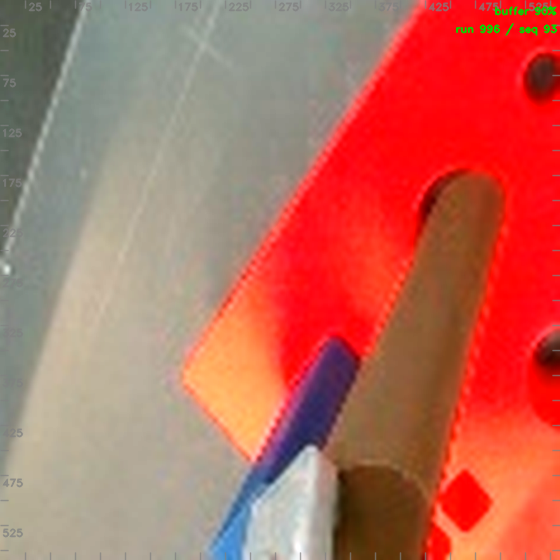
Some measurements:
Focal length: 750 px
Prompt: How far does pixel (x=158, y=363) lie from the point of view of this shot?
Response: 399 millimeters

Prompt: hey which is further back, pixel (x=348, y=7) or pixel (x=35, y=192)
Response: Pixel (x=35, y=192)

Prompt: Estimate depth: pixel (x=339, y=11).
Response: 333 millimeters

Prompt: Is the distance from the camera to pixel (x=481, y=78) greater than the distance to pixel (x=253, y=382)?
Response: No

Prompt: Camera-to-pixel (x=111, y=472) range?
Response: 424 millimeters

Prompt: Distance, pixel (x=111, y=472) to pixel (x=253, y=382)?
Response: 133 millimeters

